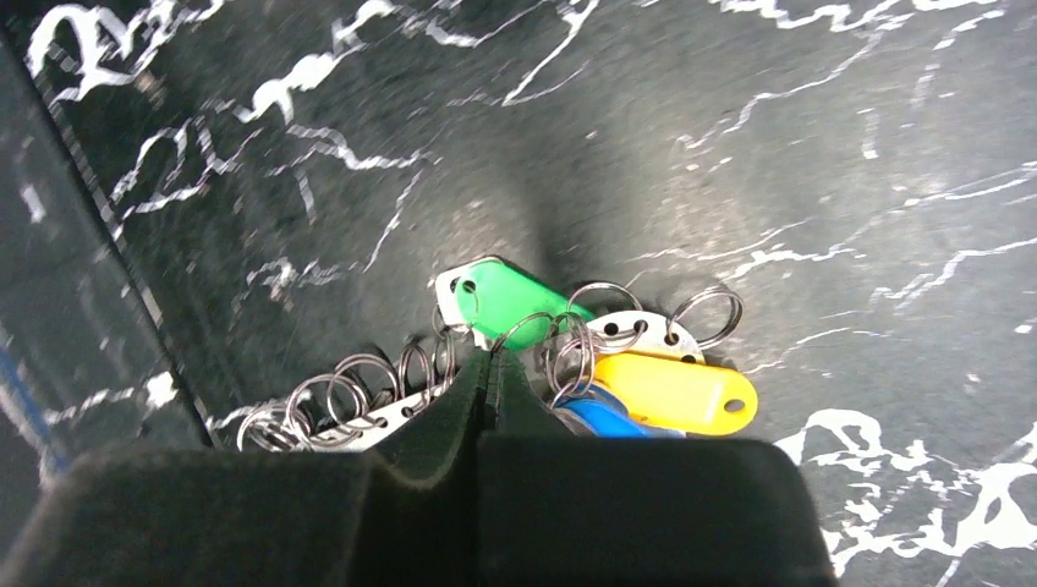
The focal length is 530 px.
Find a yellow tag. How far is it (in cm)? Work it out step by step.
Pixel: (679, 396)
Edge pixels: (599, 382), (755, 408)
Size in pixels = √((755 − 599)² + (408 − 382)²) = 158 px
Physical size ≈ 4.5 cm
Distance from the camera = focal length × physical size ÷ size in pixels = 530 × 4.5 ÷ 158 = 15.1 cm
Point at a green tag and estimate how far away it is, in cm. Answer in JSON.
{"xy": [498, 296], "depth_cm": 16.2}
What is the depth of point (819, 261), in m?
0.149
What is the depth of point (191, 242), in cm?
17.8
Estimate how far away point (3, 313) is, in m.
0.198
